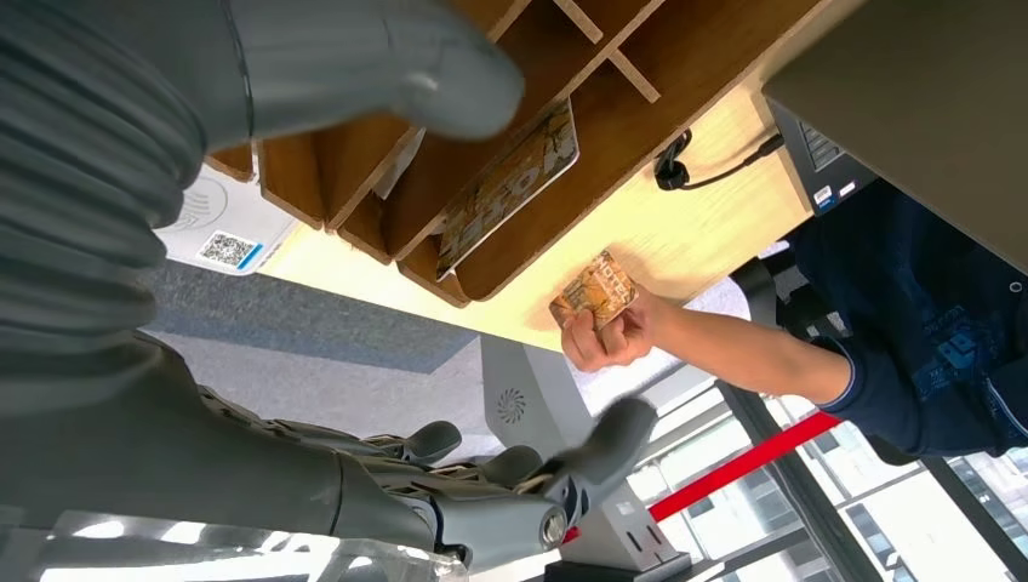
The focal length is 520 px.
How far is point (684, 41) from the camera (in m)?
0.15
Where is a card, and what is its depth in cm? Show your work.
Pixel: (601, 291)
Opposite edges: (575, 280), (613, 318)
Apparent size = sqrt((613 - 575)^2 + (318 - 280)^2) = 54 px
Actual size: about 4.8 cm
Distance from the camera = focal length * actual size / apparent size = 520 * 4.8 / 54 = 46.2 cm
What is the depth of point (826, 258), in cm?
75.3
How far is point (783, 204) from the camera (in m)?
0.48
